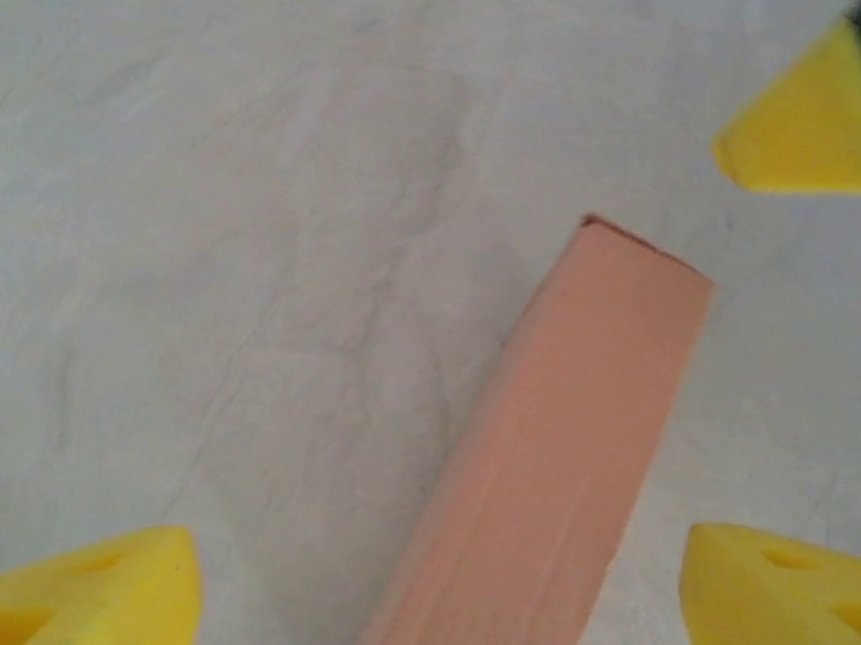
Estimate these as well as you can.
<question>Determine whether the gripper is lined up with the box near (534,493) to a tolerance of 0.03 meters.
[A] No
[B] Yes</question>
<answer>A</answer>
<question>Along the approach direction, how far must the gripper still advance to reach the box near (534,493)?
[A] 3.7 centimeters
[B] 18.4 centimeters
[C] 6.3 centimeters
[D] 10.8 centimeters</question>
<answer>C</answer>
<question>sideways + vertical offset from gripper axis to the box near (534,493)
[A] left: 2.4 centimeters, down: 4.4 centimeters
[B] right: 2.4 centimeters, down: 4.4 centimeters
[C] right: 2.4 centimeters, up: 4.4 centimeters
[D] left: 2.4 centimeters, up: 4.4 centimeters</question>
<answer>B</answer>
